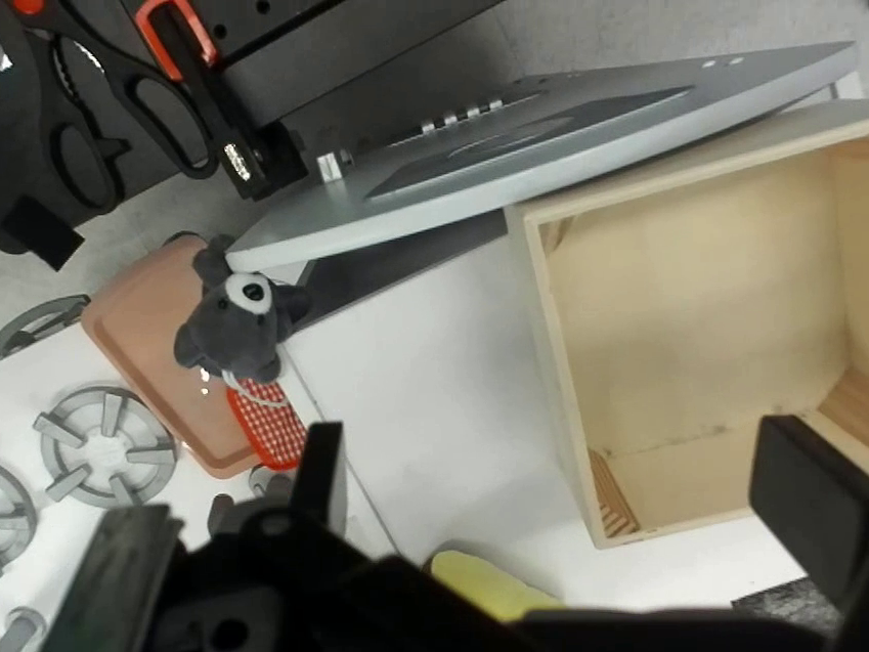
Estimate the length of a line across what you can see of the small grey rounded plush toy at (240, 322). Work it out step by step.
Actual span: about 4.2 cm
Edge pixels: (226, 377), (254, 273)
Span in pixels = sqrt((254 - 226)^2 + (377 - 273)^2) = 108 px
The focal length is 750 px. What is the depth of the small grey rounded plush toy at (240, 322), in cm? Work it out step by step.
Depth = focal length * actual span / span in pixels = 750 * 4.2 / 108 = 29.2 cm
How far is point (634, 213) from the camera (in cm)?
29.7
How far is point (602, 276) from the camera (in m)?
0.31
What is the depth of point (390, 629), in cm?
8.5
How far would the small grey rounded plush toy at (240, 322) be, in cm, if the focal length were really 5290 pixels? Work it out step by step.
Depth = focal length * actual span / span in pixels = 5290 * 4.2 / 108 = 205.7 cm
